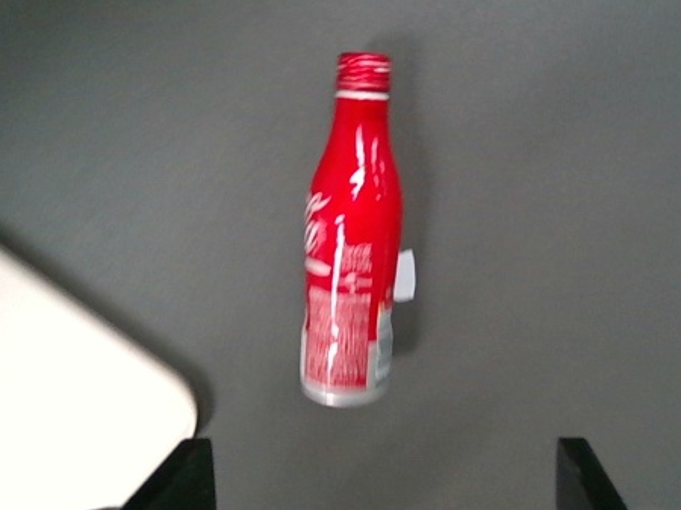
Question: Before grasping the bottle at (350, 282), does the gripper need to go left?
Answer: Yep.

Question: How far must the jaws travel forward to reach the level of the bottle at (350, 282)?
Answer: Approximately 14.6 cm.

